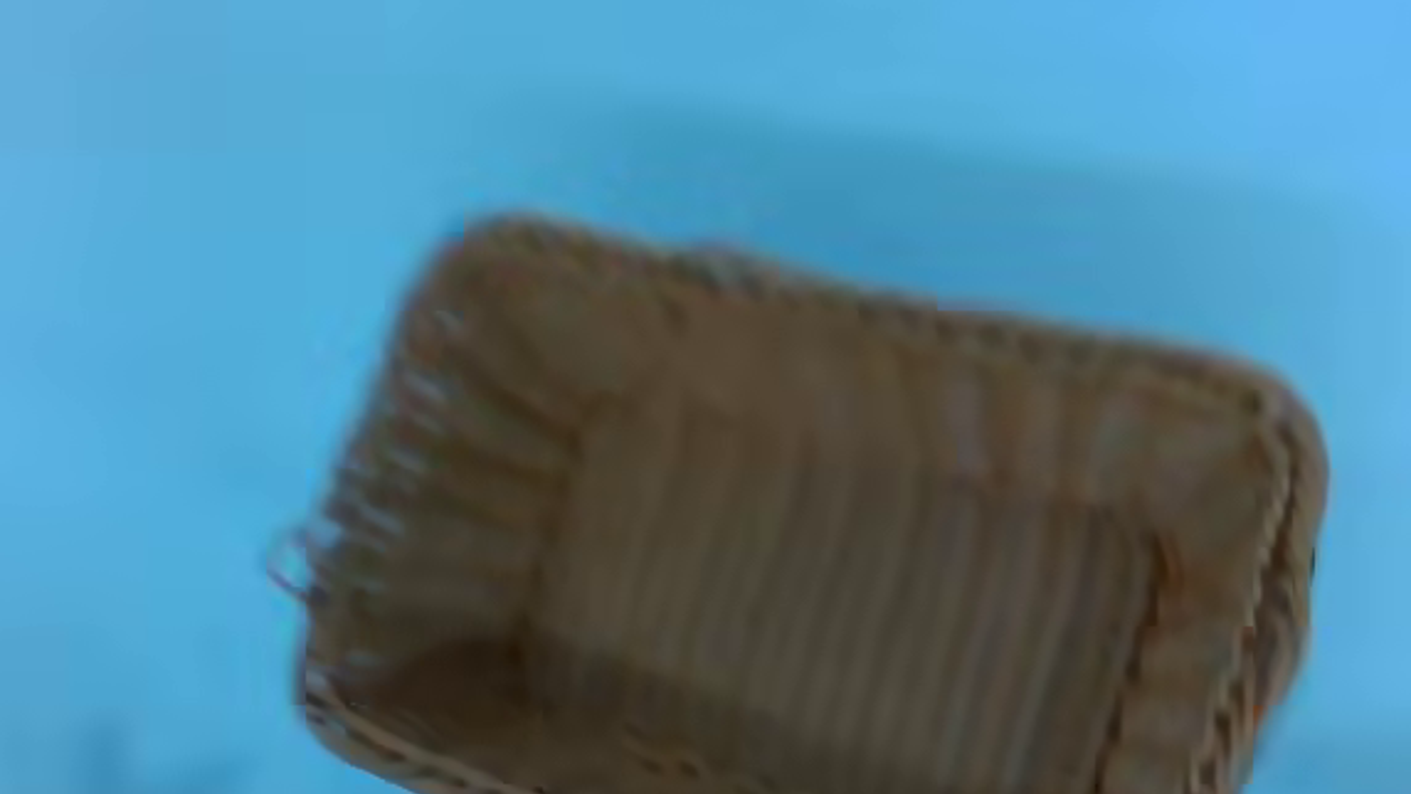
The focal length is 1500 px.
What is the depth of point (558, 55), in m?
0.662
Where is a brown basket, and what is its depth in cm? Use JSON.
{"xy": [822, 639], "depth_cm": 58.6}
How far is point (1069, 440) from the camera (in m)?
0.499
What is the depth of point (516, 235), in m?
0.502
